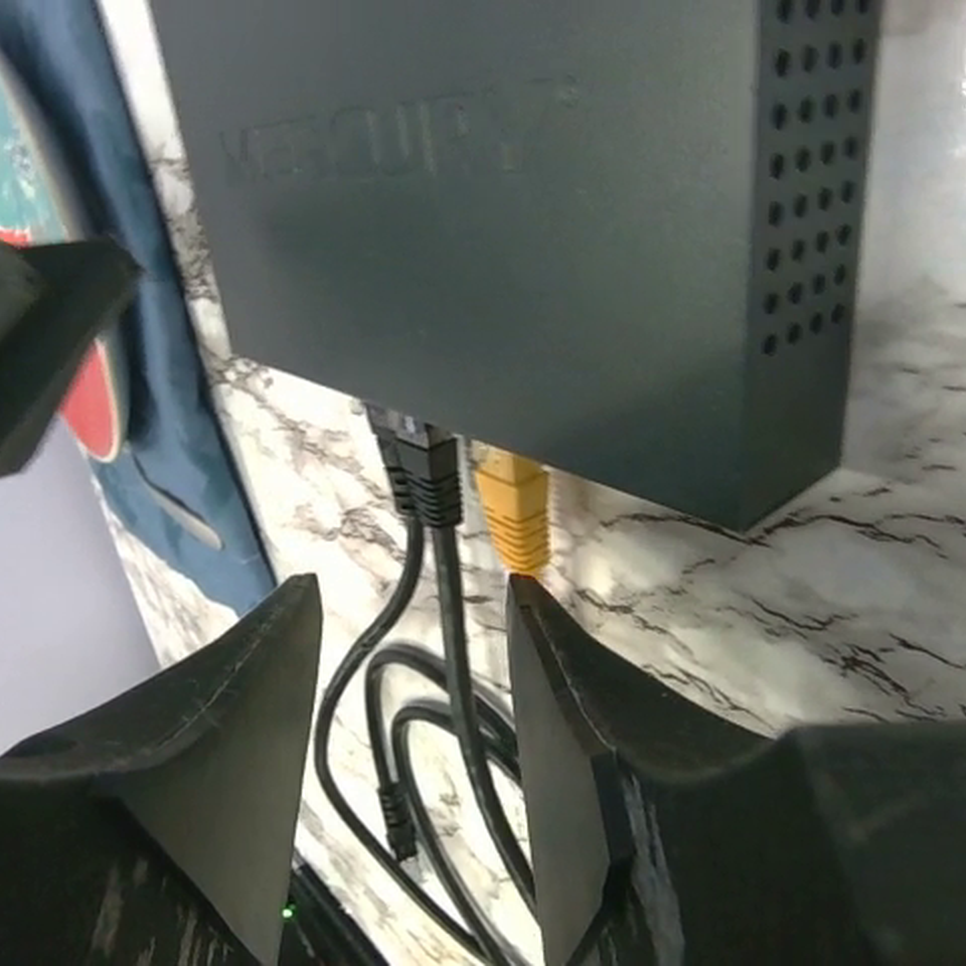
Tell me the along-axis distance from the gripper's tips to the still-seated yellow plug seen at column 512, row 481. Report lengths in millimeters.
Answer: ~17 millimeters
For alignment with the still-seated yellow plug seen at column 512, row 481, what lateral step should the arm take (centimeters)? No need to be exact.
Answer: right 2 centimeters
